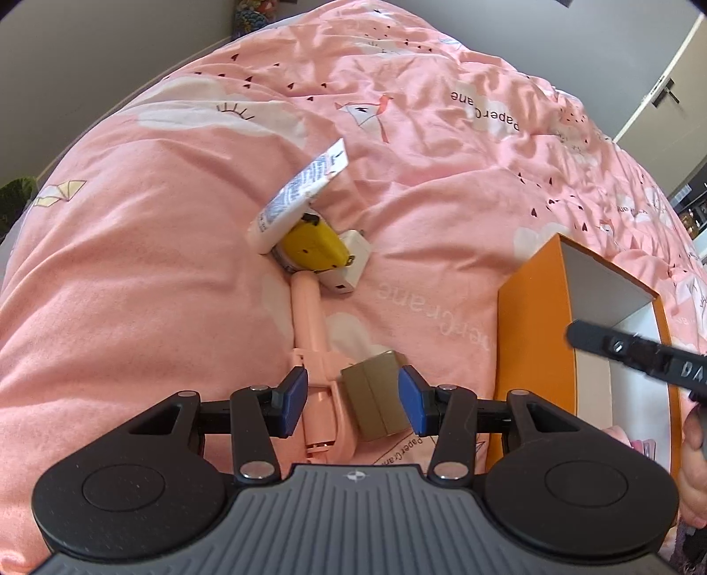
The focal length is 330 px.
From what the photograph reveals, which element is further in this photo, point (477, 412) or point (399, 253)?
point (399, 253)

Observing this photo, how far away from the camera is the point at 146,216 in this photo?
16.9 cm

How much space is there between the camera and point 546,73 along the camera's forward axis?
1397mm

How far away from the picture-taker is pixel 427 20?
4.512ft

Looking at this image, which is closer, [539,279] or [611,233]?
[539,279]

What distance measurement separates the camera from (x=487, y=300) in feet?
1.16

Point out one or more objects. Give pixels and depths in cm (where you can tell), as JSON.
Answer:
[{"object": "pink handle", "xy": [309, 327], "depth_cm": 28.9}, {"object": "small tan box", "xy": [376, 407], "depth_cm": 22.3}, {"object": "yellow tape measure", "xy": [314, 250], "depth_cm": 28.9}, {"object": "door", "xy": [663, 89]}, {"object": "white tube", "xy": [301, 199], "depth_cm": 24.2}, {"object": "white charger", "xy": [349, 270], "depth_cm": 31.5}]

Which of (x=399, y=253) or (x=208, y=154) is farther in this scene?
(x=399, y=253)

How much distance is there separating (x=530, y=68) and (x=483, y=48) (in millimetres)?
306

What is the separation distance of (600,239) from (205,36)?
6.792ft

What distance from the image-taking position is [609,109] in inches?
54.13

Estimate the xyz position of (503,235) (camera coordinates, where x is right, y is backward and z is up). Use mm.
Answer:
(183, -374, 75)

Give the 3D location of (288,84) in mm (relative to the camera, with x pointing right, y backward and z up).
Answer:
(-106, -441, 337)

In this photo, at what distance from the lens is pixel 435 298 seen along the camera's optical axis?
32.4cm

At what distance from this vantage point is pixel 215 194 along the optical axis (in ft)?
0.77

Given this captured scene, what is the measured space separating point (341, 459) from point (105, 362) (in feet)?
0.61

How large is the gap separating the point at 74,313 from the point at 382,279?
0.881 ft

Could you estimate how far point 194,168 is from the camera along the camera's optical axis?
0.753 ft
